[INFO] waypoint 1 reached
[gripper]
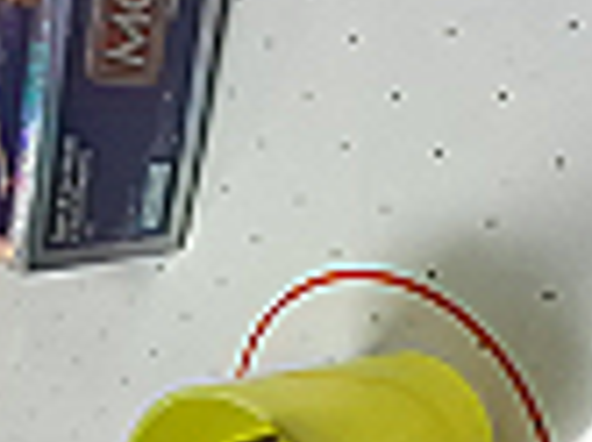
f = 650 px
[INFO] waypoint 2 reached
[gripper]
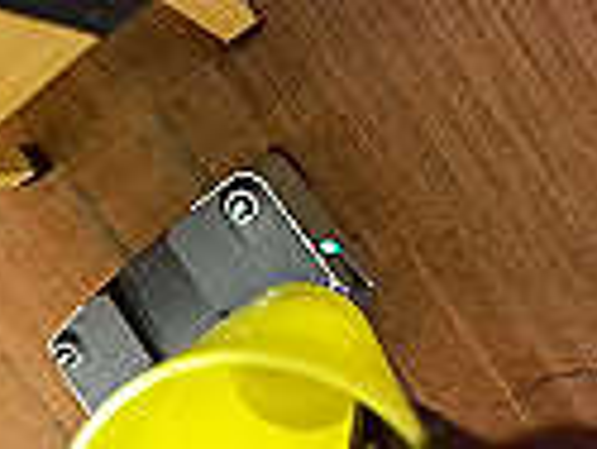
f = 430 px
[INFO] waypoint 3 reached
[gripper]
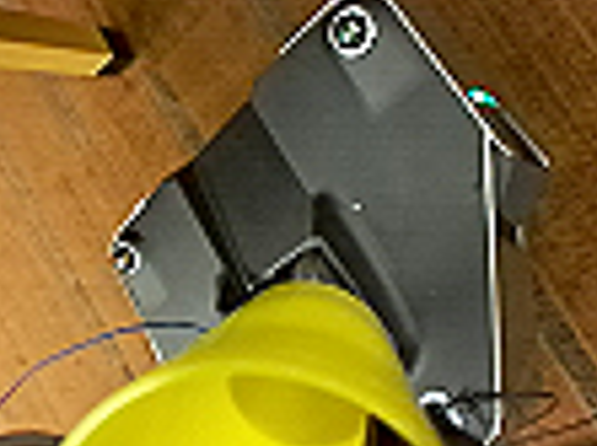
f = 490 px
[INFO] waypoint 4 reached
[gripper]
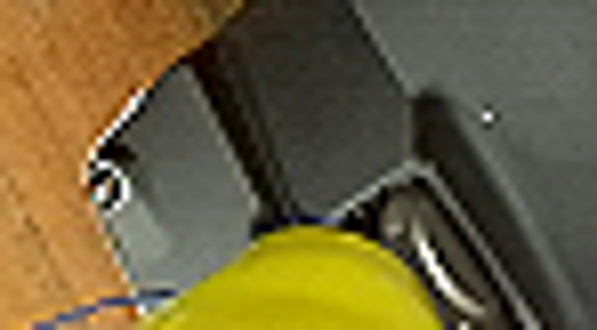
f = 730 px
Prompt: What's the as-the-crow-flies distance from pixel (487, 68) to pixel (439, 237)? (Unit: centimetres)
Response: roughly 13.3 centimetres

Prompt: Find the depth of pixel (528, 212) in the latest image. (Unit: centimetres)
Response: It's 52.8 centimetres away.

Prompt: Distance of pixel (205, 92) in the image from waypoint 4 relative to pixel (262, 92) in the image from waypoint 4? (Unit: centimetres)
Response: Looks like 5.5 centimetres.

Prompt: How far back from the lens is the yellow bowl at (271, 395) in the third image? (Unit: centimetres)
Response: Somewhere near 14.9 centimetres.

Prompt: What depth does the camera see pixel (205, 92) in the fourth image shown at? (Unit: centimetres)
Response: About 71.9 centimetres from the camera.

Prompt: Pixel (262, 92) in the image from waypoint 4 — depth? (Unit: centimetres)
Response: I'd say 71.6 centimetres.

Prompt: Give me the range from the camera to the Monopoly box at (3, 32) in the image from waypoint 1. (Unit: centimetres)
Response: Estimated at 21.9 centimetres.

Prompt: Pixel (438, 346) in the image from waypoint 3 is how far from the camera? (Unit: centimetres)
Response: Approximately 56.4 centimetres.

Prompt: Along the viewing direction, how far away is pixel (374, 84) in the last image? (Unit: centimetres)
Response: 62.7 centimetres, roughly.

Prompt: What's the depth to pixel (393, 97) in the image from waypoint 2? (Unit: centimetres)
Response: I'd estimate 89.2 centimetres.

